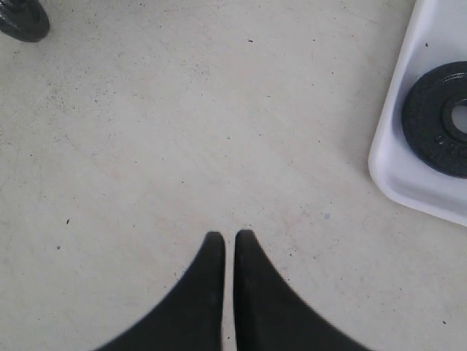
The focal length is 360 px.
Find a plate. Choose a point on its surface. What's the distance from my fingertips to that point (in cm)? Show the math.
Where the fingertips would meet: pixel (230, 255), depth ≈ 12.0 cm
Plate: pixel (438, 116), depth ≈ 28.2 cm
Forward = object depth - fingertip depth = 28.2 - 12.0 = 16.2 cm
Right of the fingertips ≈ 16.1 cm
Down from the fingertips ≈ -6.5 cm
Total distance = √(forward² + right² + down²) = √(16.2² + 16.1² + (-6.5)²) = 23.7 cm
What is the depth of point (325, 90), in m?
0.309
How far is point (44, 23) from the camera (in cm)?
32.9
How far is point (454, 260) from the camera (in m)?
0.275
